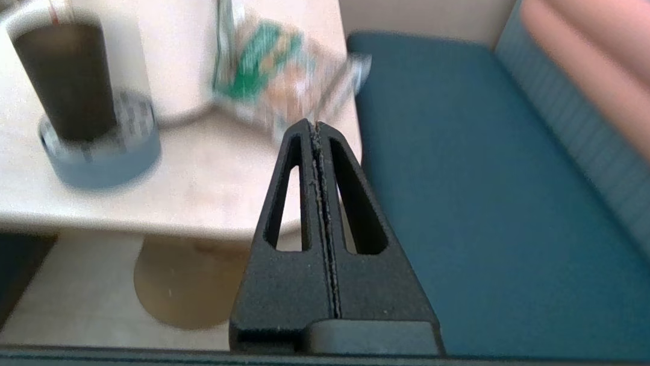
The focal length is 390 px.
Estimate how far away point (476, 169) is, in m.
0.893
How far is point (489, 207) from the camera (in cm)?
81.2
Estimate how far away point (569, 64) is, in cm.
95.3
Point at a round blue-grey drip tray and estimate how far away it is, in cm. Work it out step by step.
Location: (99, 164)
Opposite edges: (51, 163), (155, 123)
Span in the image = √((155 - 51)² + (163 - 123)²) = 111 px
Physical span ≈ 11.2 cm
Depth = focal length × physical span / span in the image = 390 × 11.2 / 111 = 39.4 cm
